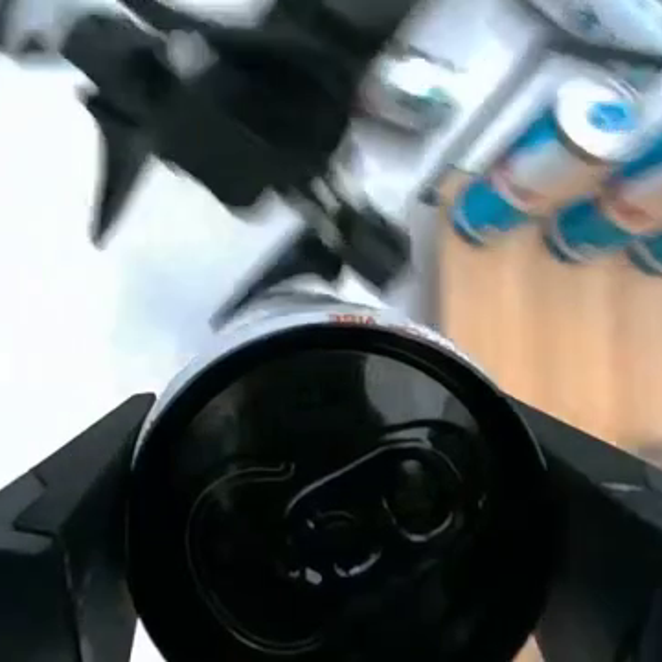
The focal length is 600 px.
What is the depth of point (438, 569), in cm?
8.0
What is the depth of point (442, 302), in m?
0.425
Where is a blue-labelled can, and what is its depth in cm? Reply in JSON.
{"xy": [550, 171], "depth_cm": 32.9}
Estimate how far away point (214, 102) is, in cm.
24.9
